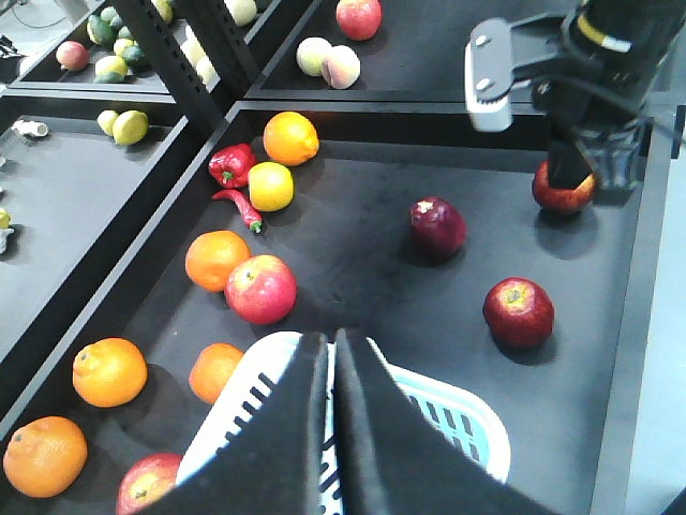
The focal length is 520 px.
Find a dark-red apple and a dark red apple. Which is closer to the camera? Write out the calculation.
Dark-red apple: at (360, 26), depth: about 110.7 cm
Dark red apple: at (518, 306), depth: about 56.5 cm
Compare the depths: 56.5 < 110.7
Answer: dark red apple
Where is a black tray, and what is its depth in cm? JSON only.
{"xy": [384, 158], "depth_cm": 89.9}
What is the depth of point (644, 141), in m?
0.699
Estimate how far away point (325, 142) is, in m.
0.980
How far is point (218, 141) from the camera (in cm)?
97.8
